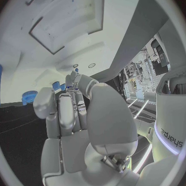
Looking at this photo, what's the depth of point (x=77, y=34)? Reply in plain English.
Point (x=77, y=34) lies at roughly 5.1 cm from the camera.
Looking at this photo, what's the depth of point (x=46, y=69)? Reply in plain English.
Point (x=46, y=69) lies at roughly 9.5 cm from the camera.
Looking at this photo, what's the depth of point (x=96, y=54)? Reply in plain English.
Point (x=96, y=54) lies at roughly 12.6 cm from the camera.
Looking at this photo, what's the depth of point (x=55, y=62)? Reply in plain English.
Point (x=55, y=62) lies at roughly 9.3 cm from the camera.
Looking at this photo, what's the depth of point (x=108, y=60)? Reply in plain English.
Point (x=108, y=60) lies at roughly 18.3 cm from the camera.
Looking at this photo, what's the depth of point (x=137, y=46)? Reply in plain English.
Point (x=137, y=46) lies at roughly 14.4 cm from the camera.
Estimate depth: point (x=99, y=44). Reply in plain English.
Seen from the camera, point (x=99, y=44) lies at a depth of 9.9 cm.
Roughly how far is point (x=99, y=44) from point (x=96, y=54) in the actual scene? Reply in plain English.
Measured in 3D, the distance from point (x=99, y=44) to point (x=96, y=54) is 2.8 cm.
